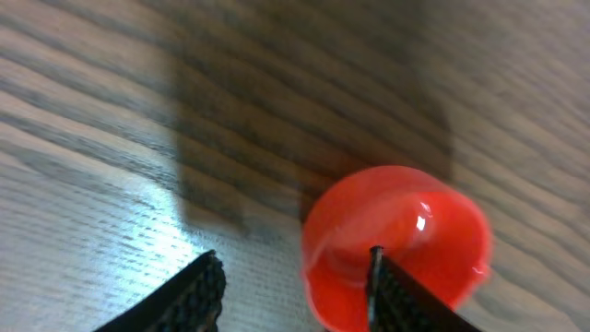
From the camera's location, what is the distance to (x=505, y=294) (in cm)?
15.7

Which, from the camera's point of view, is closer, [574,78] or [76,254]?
[76,254]

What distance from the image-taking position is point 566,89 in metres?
0.13

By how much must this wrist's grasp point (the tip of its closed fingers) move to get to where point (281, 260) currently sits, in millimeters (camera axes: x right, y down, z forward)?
(-6, 6, 32)

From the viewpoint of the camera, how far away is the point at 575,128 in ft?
0.45

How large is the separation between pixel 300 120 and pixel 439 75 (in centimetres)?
5.9

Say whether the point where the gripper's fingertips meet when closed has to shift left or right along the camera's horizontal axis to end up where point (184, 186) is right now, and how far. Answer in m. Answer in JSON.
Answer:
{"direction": "left", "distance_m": 0.041}

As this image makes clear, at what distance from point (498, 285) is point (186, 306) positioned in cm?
15.7

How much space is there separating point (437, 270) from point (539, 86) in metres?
0.09

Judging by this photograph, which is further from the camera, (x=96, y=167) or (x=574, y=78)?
(x=574, y=78)

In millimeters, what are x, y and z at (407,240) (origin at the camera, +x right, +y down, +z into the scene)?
(43, 29, 117)

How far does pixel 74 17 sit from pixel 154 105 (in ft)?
0.11

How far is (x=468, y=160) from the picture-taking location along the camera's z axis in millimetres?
132

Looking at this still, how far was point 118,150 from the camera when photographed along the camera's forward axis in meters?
0.10

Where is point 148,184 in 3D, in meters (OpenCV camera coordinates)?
(-0.054, 0.007, 0.109)

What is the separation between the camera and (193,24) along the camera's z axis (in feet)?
0.32

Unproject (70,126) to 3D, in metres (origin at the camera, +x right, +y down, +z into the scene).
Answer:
(-0.077, -0.013, 0.100)

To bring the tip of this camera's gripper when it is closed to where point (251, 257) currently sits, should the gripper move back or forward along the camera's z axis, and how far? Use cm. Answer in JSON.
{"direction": "forward", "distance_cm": 2.9}

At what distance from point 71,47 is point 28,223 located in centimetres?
6.4

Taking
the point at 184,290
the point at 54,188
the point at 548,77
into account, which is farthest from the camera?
the point at 548,77

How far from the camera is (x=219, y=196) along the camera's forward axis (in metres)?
0.12

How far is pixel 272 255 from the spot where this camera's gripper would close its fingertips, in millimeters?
33

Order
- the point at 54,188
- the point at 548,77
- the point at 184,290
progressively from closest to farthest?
the point at 184,290, the point at 54,188, the point at 548,77

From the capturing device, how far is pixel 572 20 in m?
0.12

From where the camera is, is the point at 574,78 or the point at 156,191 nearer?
the point at 156,191

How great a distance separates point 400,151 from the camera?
12.3 cm
